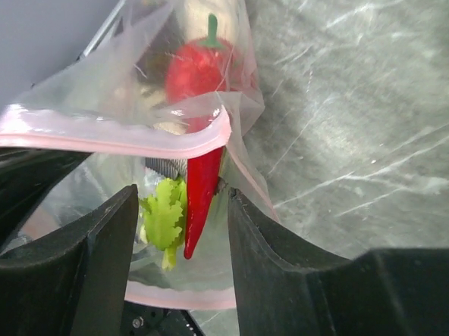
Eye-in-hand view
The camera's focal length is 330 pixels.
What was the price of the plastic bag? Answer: The photograph cannot show this.
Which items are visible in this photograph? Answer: The photograph shows a translucent plastic bag holding a long red pepper-shaped item, a green leafy item and other partly hidden items, along with black gripper fingers and a grey marbled surface.
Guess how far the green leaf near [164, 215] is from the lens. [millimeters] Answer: 266 mm
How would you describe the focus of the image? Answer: The image is somewhat soft and lacks fine detail, although the main items remain recognisable.
